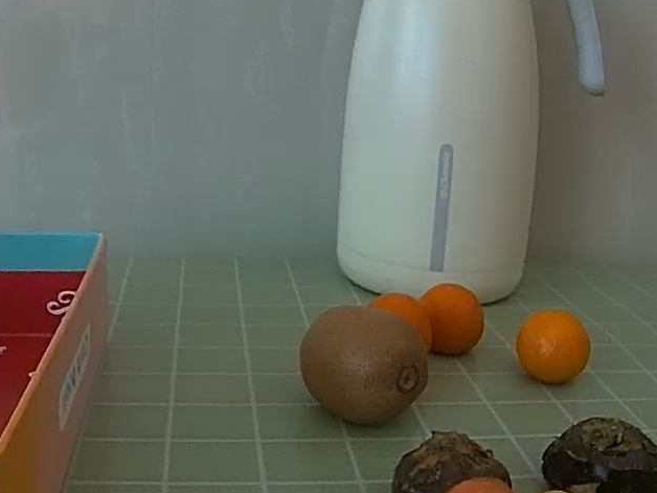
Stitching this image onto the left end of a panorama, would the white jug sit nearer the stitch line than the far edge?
Yes

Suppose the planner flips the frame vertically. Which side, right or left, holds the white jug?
Right

